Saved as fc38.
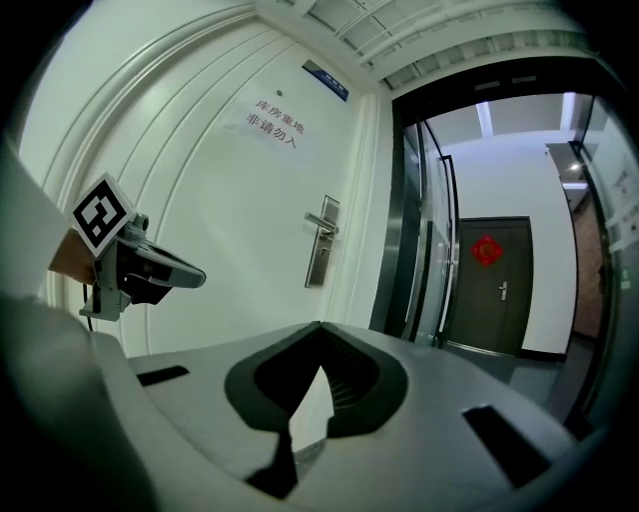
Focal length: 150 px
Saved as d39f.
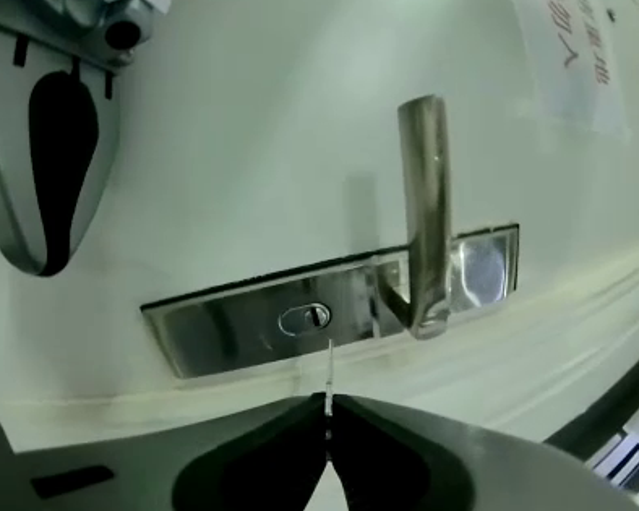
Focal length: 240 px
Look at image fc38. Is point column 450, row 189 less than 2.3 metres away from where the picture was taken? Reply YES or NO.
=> YES
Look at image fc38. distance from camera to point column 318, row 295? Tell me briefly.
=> Roughly 0.524 metres from the viewpoint.
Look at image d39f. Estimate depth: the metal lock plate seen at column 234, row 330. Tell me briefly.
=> Roughly 0.177 metres.
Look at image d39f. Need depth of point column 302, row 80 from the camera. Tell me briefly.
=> It's roughly 0.152 metres from the lens.
